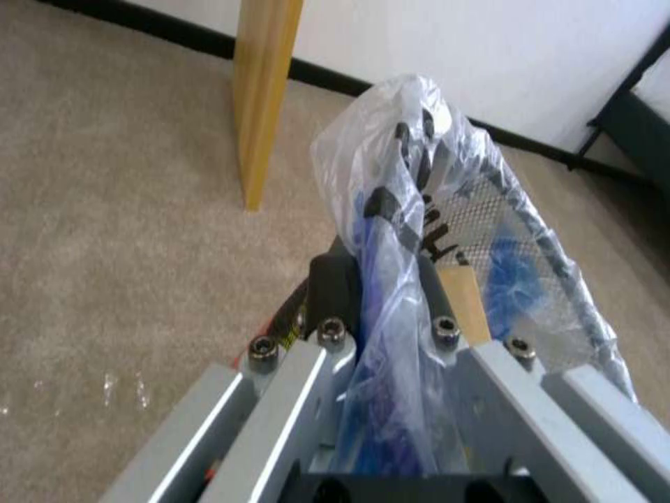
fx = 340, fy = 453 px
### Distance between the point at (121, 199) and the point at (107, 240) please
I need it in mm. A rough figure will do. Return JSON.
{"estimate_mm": 75}

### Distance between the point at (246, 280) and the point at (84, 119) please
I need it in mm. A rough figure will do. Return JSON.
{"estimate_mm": 403}

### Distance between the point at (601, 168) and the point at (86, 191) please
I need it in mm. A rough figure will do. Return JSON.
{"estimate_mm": 2191}

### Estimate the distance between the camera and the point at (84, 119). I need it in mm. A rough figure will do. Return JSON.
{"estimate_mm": 648}

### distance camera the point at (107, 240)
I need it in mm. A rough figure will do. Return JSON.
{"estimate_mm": 534}

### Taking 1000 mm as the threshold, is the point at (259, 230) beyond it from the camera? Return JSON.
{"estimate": false}

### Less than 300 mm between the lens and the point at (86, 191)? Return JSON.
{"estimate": false}

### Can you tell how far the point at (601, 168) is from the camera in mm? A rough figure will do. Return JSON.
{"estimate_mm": 1761}

